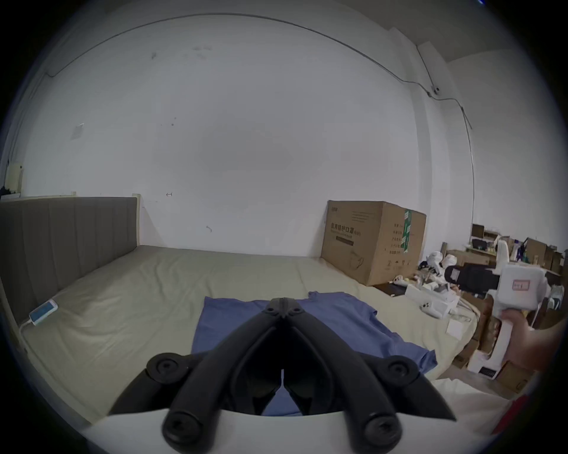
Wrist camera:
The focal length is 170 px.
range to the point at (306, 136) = 1.24 m
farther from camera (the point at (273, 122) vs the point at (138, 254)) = the point at (273, 122)
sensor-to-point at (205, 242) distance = 1.14 m
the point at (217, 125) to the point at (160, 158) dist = 0.49 m
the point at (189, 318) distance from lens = 0.42 m
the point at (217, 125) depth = 1.04 m
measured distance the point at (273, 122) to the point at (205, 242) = 1.06 m
